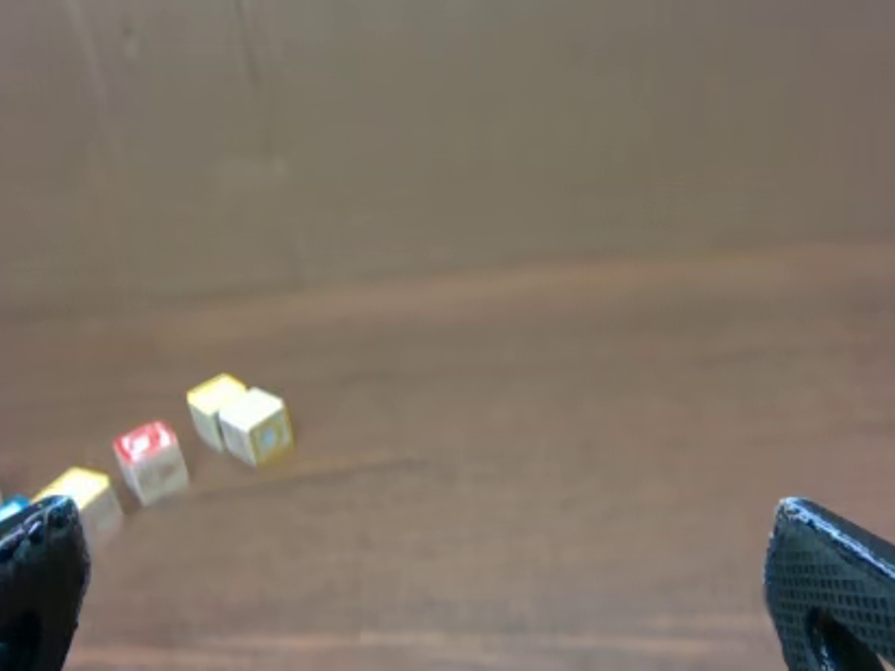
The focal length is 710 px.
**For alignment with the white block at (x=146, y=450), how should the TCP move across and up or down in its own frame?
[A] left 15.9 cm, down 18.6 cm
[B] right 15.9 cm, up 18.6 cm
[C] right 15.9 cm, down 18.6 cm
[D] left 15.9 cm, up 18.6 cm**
[A] left 15.9 cm, down 18.6 cm

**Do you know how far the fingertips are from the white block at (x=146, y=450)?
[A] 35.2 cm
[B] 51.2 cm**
[A] 35.2 cm

